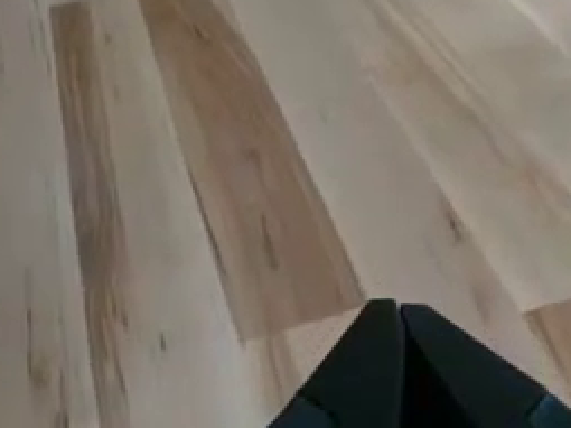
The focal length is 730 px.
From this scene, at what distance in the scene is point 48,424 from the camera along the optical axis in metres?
0.21

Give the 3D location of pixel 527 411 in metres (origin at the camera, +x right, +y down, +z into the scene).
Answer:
(0.023, 0.019, 0.069)

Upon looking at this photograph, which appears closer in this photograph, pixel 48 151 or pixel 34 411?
pixel 34 411

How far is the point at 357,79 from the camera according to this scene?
321mm

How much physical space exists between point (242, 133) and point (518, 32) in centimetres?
14.5

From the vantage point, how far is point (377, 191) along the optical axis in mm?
272

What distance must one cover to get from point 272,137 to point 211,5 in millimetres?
111

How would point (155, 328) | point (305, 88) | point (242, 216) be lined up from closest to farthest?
point (155, 328)
point (242, 216)
point (305, 88)

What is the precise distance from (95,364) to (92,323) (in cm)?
1.6

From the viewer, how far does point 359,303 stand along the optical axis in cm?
23.6

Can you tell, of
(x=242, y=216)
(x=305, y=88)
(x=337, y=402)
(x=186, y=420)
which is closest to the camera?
(x=337, y=402)

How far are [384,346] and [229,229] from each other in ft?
0.58

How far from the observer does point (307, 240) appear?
256 mm

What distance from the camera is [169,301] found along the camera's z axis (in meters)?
0.24

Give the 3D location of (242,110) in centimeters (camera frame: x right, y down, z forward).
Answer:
(-1.7, -4.4, 31.0)

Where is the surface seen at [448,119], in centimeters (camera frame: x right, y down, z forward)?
(6.8, -3.9, 29.9)

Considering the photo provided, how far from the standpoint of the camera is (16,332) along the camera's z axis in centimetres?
23.7

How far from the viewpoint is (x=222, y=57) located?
339 mm

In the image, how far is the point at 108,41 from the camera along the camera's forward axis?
0.35 meters

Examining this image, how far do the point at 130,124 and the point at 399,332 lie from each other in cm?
23.5

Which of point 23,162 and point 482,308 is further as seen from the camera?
point 23,162

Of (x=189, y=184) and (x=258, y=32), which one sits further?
(x=258, y=32)

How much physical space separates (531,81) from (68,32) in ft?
0.72
